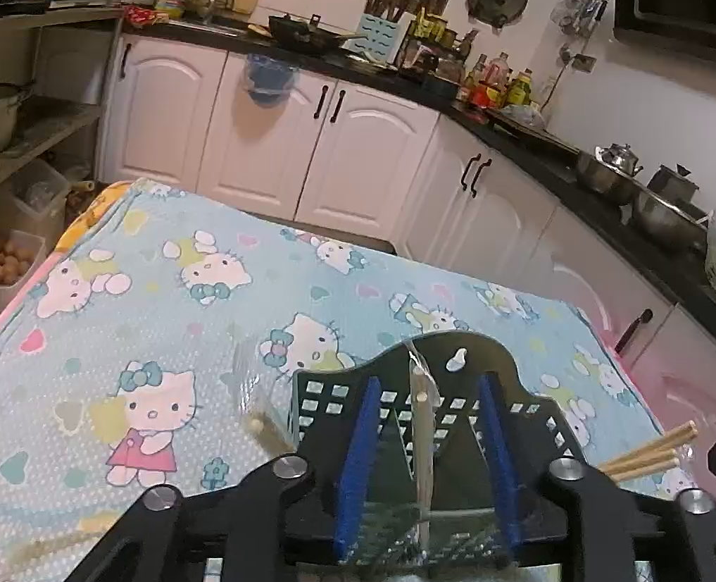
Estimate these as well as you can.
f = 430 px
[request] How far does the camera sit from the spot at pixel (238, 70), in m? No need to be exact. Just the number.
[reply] 1.3
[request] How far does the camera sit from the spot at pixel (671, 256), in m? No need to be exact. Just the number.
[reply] 0.6
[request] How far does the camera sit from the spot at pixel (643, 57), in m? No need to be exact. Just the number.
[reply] 1.2
